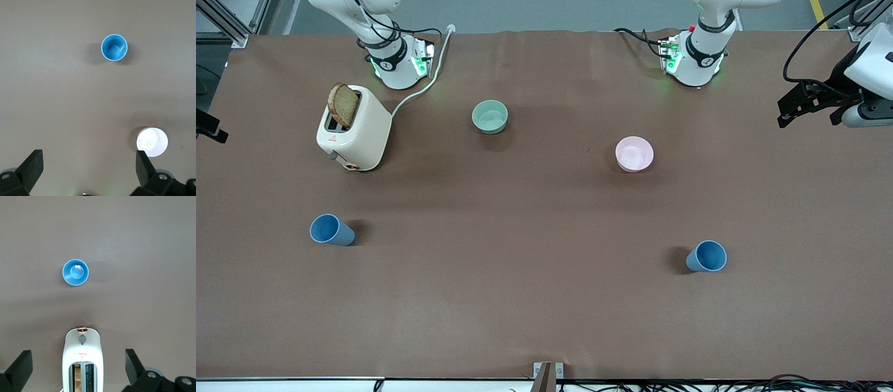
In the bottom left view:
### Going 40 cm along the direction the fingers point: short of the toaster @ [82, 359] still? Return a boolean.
false

